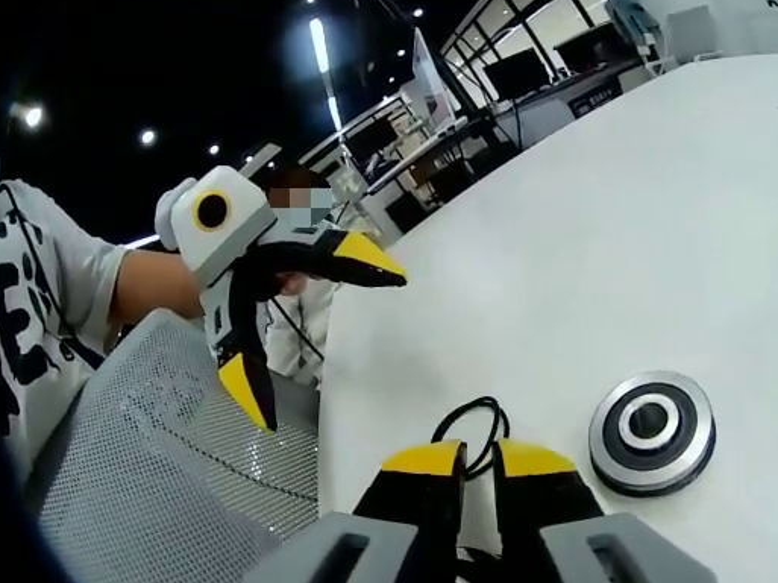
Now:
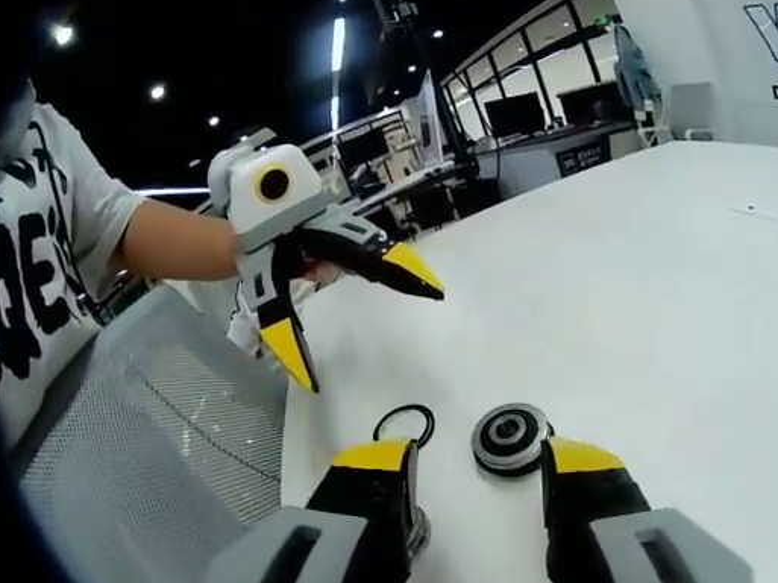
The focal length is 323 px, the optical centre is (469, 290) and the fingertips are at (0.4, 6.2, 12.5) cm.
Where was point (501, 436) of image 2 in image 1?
[641, 436]
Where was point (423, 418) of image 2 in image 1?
[491, 414]
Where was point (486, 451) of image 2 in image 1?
[612, 460]
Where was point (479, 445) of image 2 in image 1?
[604, 452]
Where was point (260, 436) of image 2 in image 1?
[293, 458]
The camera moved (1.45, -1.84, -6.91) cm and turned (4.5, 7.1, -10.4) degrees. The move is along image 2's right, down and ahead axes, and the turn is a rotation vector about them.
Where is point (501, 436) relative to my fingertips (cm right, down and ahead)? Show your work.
Same point in image 1: (641, 436)
Lens distortion: too large to triangulate
Depth by eye ≈ 15.6 cm
Right of the camera ≈ 1.7 cm
Down from the camera ≈ 7.6 cm
Offset = (right, down, depth) - fingertips = (1.7, 7.6, 15.6) - (0.4, 6.2, 12.5) = (1.3, 1.4, 3.1) cm
Would closing now pinch that exact spot? no
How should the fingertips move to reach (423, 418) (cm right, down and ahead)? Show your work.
Same point in image 1: (491, 414)
Lens distortion: too large to triangulate
Depth by eye ≈ 21.2 cm
Right of the camera ≈ -3.2 cm
Down from the camera ≈ 9.0 cm
Offset = (right, down, depth) - fingertips = (-3.2, 9.0, 21.2) - (0.4, 6.2, 12.5) = (-3.6, 2.8, 8.7) cm
Would closing now pinch that exact spot? no
